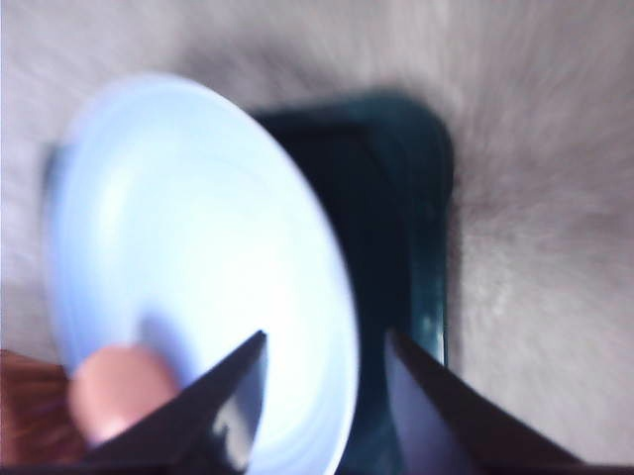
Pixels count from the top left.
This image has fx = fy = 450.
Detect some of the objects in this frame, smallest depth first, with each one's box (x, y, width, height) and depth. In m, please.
dark green tray: [256, 92, 197, 382], 0.163 m
white plate: [47, 76, 312, 398], 0.222 m

